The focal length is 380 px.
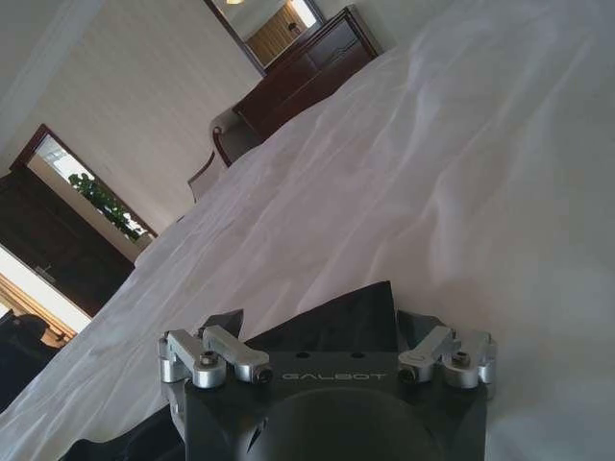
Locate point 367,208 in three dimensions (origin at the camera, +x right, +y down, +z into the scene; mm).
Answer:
(61, -23, 357)

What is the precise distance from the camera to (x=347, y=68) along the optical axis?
8.969 ft

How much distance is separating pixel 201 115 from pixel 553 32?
3.584 metres

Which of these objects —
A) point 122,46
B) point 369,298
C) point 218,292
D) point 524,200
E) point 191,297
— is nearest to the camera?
point 524,200

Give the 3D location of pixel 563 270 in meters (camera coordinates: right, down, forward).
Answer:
(0.110, 0.016, 0.158)

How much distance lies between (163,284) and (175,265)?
9.0cm

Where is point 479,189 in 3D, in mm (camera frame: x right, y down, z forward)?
(114, -28, 244)

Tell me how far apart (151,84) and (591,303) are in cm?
400.8

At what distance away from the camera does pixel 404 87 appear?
62.7cm

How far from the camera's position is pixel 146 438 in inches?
11.10

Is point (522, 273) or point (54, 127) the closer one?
point (522, 273)

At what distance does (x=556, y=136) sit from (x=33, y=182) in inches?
219.10

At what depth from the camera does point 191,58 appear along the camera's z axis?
131.48 inches

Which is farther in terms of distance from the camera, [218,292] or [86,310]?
[86,310]

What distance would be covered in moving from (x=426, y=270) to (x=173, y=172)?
4.099 meters

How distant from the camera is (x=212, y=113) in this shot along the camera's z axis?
357.1 cm

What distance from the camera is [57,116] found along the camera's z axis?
12.905ft

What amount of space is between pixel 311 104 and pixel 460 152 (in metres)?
2.760

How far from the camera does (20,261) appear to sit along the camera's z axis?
4.121 meters

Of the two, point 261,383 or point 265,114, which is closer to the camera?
point 261,383

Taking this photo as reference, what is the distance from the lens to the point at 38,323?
3.369 metres

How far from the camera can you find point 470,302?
18.4cm

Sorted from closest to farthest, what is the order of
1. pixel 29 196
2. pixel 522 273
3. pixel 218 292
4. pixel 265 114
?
1. pixel 522 273
2. pixel 218 292
3. pixel 265 114
4. pixel 29 196
